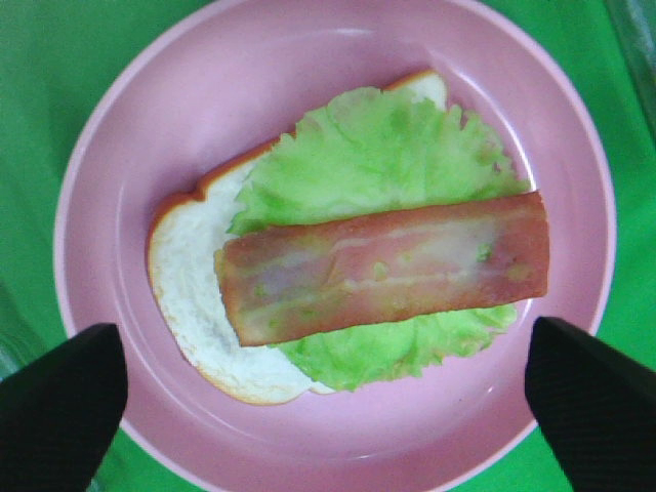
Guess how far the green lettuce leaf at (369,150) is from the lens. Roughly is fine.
approximately 183 mm

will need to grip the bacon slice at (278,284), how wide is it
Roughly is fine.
approximately 42 mm

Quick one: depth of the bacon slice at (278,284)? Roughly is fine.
approximately 186 mm

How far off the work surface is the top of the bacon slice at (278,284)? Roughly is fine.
approximately 30 mm

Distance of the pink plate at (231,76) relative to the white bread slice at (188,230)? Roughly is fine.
approximately 59 mm

